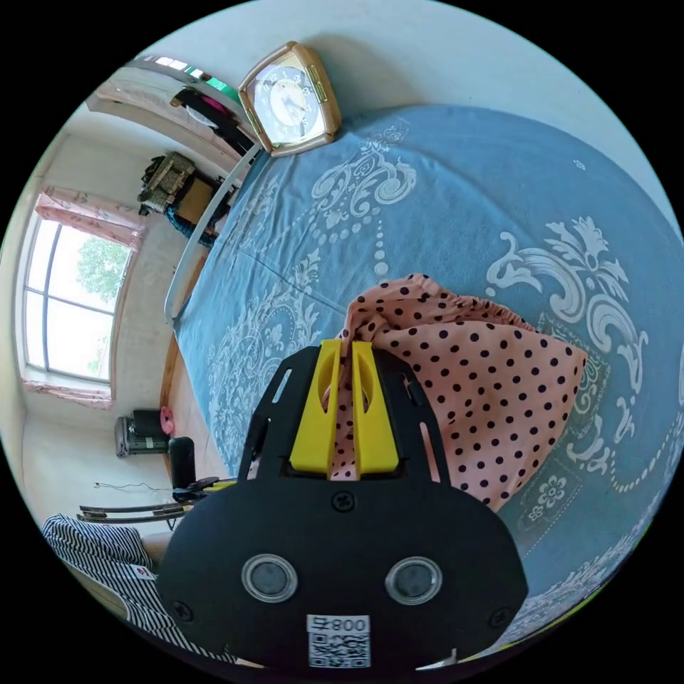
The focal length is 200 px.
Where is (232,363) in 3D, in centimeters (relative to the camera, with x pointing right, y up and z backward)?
(-32.3, -4.4, -52.3)

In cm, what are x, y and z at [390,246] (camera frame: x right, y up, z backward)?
(7.9, 17.6, -31.6)

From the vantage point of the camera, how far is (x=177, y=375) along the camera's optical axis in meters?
3.182

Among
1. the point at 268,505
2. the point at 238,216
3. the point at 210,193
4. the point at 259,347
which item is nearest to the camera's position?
the point at 268,505

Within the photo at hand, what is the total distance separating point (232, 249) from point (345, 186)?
52.7cm

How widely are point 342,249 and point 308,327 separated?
172 millimetres

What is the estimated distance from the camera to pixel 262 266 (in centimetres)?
51.9

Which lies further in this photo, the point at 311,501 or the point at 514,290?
the point at 514,290

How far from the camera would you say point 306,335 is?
1.268 ft

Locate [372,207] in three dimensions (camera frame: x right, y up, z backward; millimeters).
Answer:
(56, 285, -349)

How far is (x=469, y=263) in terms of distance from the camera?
0.244 meters

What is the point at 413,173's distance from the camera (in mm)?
304

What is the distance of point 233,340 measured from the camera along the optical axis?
21.16 inches

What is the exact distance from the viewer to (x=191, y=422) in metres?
2.578

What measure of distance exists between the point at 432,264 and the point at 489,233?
10.8cm

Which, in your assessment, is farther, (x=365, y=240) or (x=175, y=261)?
(x=175, y=261)

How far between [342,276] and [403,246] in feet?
0.409

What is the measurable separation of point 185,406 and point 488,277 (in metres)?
4.099

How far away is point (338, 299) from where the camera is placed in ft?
1.178

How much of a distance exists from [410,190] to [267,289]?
0.404 m

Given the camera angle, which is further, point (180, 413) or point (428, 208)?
point (180, 413)

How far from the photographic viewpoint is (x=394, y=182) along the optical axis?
32.7 cm

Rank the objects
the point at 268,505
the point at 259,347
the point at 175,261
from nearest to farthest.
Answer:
the point at 268,505 → the point at 259,347 → the point at 175,261
